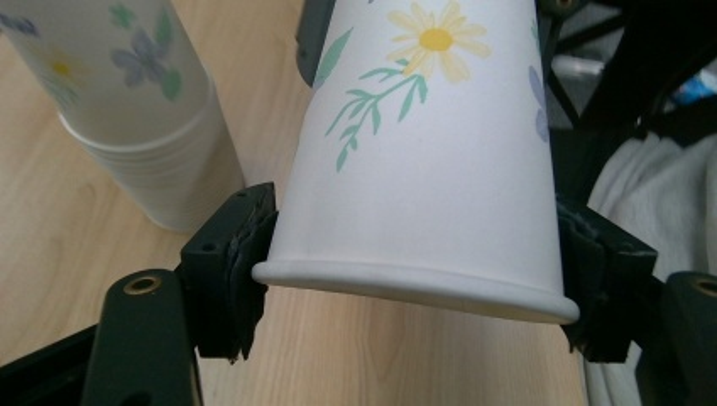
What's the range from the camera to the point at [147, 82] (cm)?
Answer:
15 cm from the camera.
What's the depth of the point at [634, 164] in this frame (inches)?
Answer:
Maybe 12 in.
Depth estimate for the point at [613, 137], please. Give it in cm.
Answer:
Looks like 34 cm.
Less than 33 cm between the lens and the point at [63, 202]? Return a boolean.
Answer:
True
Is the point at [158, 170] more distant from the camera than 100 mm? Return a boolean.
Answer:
True
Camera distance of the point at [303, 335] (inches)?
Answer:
Its depth is about 9 in.
